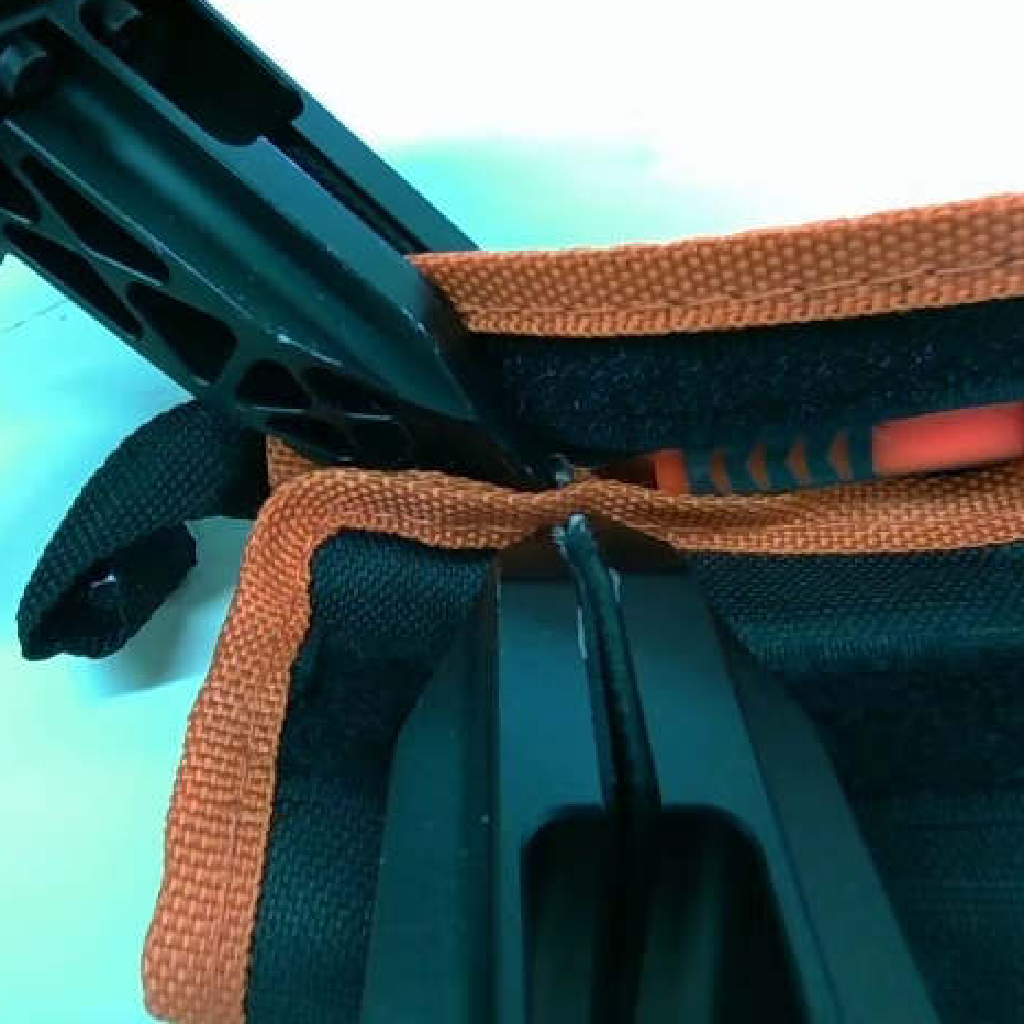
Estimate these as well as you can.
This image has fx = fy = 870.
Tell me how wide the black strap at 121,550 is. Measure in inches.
0.7 in
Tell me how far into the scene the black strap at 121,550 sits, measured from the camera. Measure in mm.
105 mm
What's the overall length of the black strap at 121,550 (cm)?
3.6 cm
